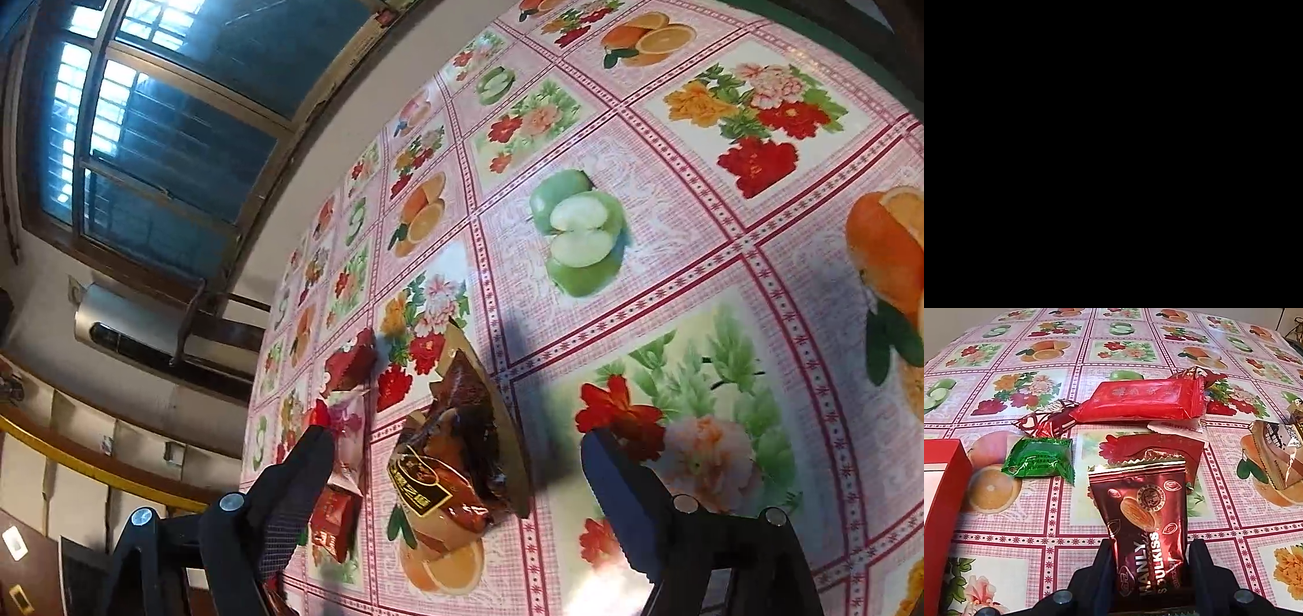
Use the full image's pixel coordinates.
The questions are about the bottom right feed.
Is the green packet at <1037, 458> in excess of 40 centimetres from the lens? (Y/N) N
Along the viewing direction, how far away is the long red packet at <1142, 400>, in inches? 8.7 inches
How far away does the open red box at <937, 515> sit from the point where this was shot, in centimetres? 12.6 centimetres
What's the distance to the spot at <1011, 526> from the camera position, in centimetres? 15.9 centimetres
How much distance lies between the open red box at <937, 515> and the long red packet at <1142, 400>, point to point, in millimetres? 179 millimetres
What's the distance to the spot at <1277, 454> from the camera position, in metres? 0.194 metres
